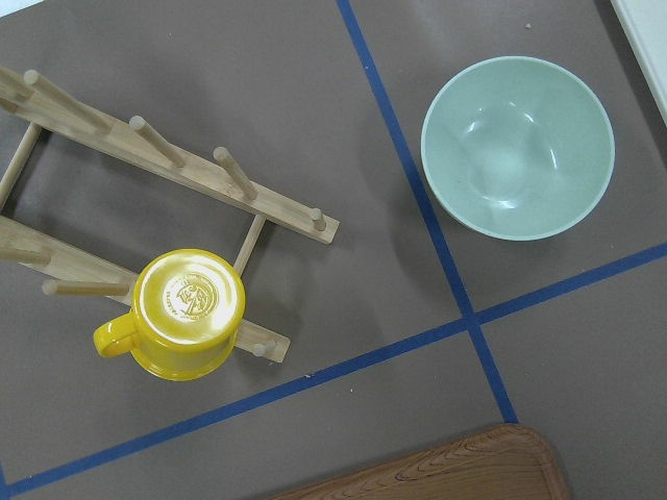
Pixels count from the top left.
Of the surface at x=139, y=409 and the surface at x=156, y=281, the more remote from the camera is the surface at x=139, y=409.
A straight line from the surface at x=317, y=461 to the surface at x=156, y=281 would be 7.6 inches long.
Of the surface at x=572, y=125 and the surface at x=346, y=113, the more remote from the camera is the surface at x=346, y=113.
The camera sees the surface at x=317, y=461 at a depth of 14.8 inches.
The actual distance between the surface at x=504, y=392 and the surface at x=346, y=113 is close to 10.2 inches.
